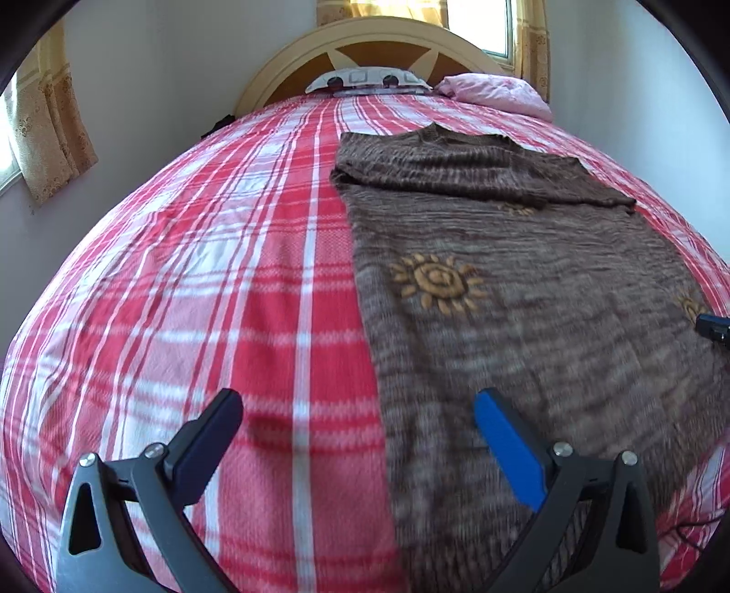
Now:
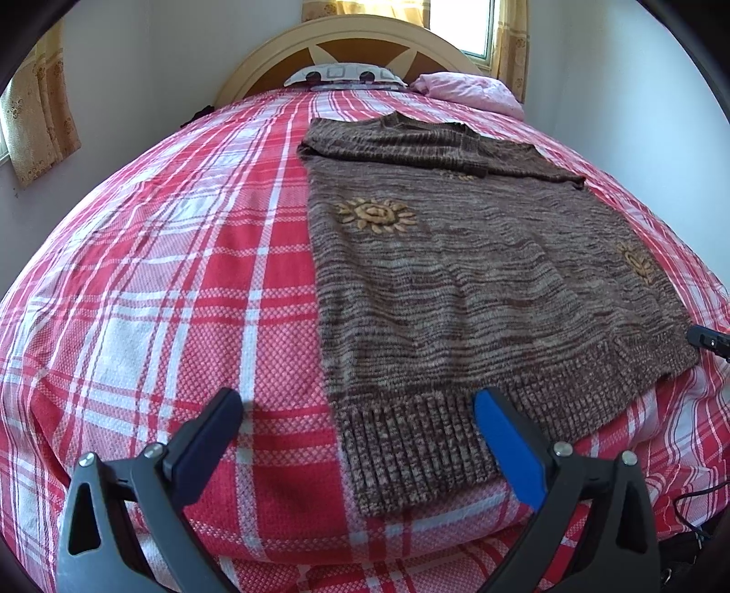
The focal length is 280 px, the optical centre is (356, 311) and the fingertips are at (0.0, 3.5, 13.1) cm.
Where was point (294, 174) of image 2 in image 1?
[329, 210]
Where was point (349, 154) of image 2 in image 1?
[393, 183]
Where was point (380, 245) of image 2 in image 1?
[451, 335]
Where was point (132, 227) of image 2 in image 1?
[143, 279]
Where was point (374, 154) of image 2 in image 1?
[422, 183]
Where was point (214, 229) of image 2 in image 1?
[239, 297]
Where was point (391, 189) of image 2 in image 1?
[450, 236]
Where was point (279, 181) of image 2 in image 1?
[313, 221]
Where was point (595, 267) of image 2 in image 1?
[661, 330]
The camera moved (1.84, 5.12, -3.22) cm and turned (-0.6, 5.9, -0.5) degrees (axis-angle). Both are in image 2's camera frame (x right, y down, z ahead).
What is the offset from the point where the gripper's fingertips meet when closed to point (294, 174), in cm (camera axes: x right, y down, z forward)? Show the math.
Match in image 1: (329, 210)
Lens distortion: too large to triangulate
Depth ≈ 26.4 cm
Right of the camera ≈ -6.5 cm
Down from the camera ≈ -14.3 cm
Offset = (right, down, depth) - fingertips = (-6.5, -14.3, 26.4) - (0.0, 3.5, 13.1) = (-6.5, -17.8, 13.3) cm
Between the fingers? no
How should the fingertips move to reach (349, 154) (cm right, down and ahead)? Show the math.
Match in image 1: (393, 183)
Lens distortion: too large to triangulate
Depth ≈ 27.7 cm
Right of the camera ≈ -0.8 cm
Down from the camera ≈ -17.4 cm
Offset = (right, down, depth) - fingertips = (-0.8, -17.4, 27.7) - (0.0, 3.5, 13.1) = (-0.8, -20.9, 14.6) cm
Between the fingers? no
